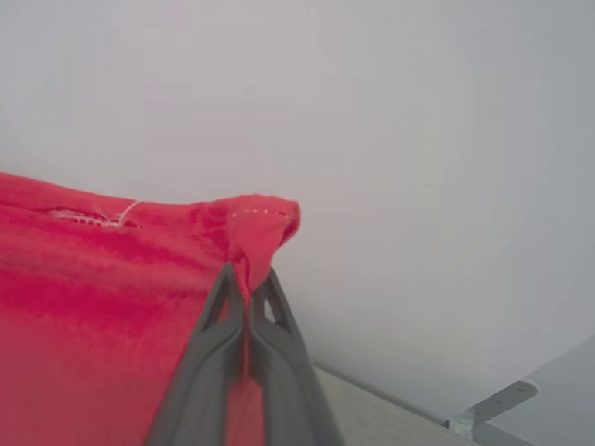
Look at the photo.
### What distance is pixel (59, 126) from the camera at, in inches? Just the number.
16.9

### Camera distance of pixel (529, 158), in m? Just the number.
0.344

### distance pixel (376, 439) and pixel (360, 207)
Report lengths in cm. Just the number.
22.6

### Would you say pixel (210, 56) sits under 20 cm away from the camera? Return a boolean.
False

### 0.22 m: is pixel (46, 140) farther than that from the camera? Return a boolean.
True

